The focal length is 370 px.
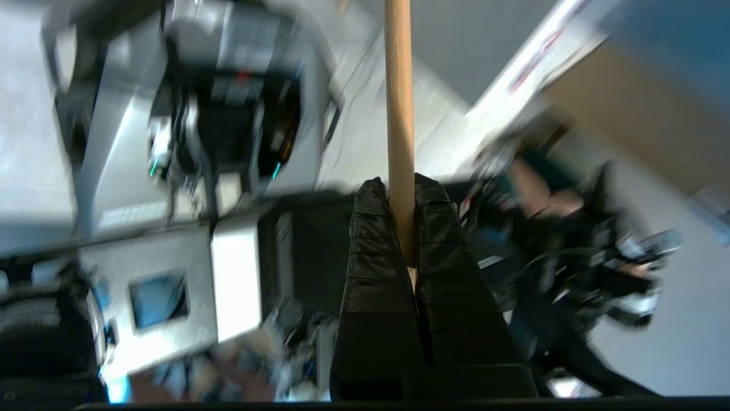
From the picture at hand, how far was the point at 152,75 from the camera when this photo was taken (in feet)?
2.085

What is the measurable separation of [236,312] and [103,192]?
0.511 m

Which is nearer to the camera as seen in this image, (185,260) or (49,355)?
(49,355)

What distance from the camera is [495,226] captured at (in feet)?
2.106

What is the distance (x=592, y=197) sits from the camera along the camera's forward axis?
20.27 inches

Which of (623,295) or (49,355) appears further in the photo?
(623,295)

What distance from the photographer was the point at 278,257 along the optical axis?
0.459 m

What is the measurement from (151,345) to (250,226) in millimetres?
161

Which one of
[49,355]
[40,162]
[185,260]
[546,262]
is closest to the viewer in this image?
[49,355]

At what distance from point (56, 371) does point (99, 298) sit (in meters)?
0.091

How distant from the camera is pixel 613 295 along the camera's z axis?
500 mm

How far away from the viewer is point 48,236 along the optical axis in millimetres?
1035

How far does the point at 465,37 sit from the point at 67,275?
410 mm

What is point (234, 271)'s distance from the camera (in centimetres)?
42.4

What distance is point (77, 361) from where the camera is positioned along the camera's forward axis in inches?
11.33

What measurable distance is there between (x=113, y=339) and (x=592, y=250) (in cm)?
59.2

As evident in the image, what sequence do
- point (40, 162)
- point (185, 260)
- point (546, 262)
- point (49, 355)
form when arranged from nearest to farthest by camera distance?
point (49, 355) < point (185, 260) < point (546, 262) < point (40, 162)

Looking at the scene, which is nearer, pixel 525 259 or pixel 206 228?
pixel 206 228

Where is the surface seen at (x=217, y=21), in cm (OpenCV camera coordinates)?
(-24.5, -32.0, 62.0)

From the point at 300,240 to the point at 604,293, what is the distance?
42.7 centimetres

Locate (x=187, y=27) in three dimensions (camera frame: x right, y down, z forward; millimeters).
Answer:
(-288, -303, 605)

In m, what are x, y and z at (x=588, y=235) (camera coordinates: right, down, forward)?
(0.313, 0.034, 0.508)

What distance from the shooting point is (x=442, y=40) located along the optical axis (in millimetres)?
319
